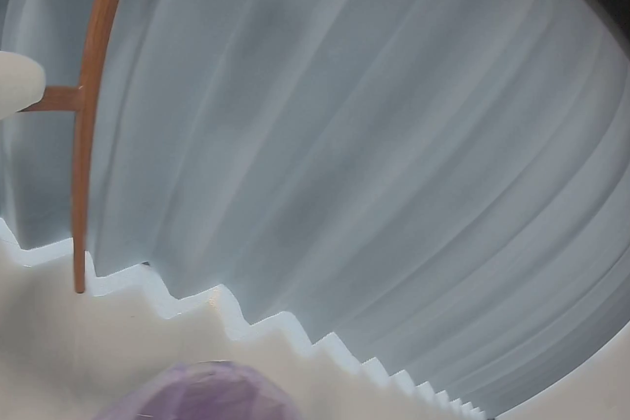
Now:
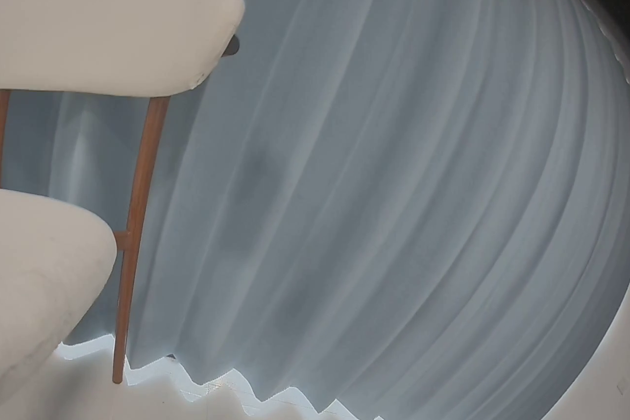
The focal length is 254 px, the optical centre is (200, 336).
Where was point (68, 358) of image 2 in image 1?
[25, 265]
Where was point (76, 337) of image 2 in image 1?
[34, 240]
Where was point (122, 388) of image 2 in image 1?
[85, 298]
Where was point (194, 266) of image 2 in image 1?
[176, 145]
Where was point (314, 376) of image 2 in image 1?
[312, 303]
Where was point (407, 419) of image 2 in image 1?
[403, 366]
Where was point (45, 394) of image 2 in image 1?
out of view
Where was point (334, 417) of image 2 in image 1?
[327, 351]
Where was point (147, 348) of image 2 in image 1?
[115, 249]
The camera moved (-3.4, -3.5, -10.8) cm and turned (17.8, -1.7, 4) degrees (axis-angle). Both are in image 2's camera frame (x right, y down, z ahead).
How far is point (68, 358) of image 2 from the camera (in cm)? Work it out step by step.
In image 1: (25, 265)
Lens distortion: too large to triangulate
Depth ≈ 65.3 cm
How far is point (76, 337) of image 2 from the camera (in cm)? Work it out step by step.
In image 1: (34, 240)
Lens distortion: too large to triangulate
Depth ≈ 66.7 cm
